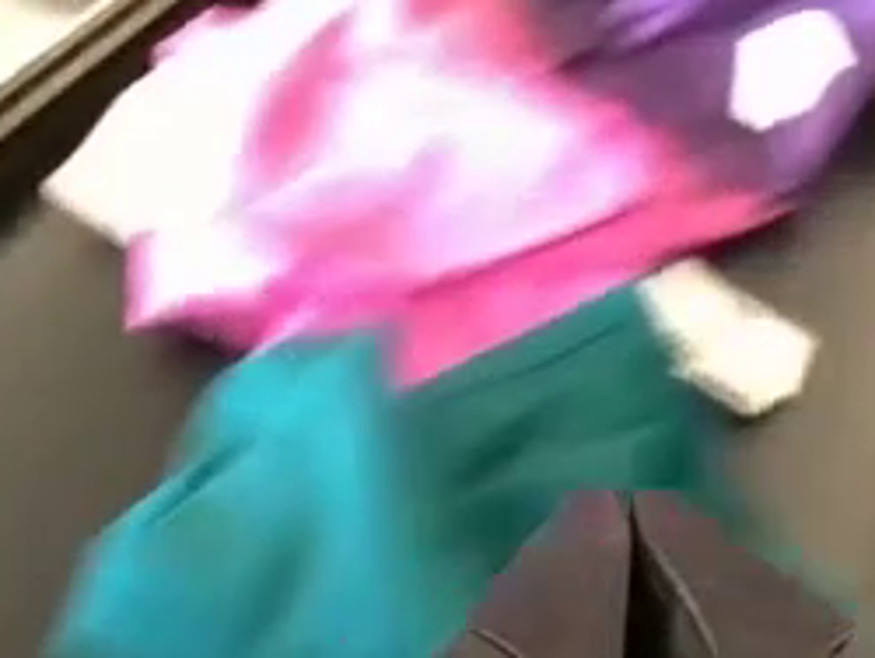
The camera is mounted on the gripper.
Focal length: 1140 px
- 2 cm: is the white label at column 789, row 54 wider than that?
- yes
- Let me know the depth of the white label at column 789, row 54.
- about 38.6 cm
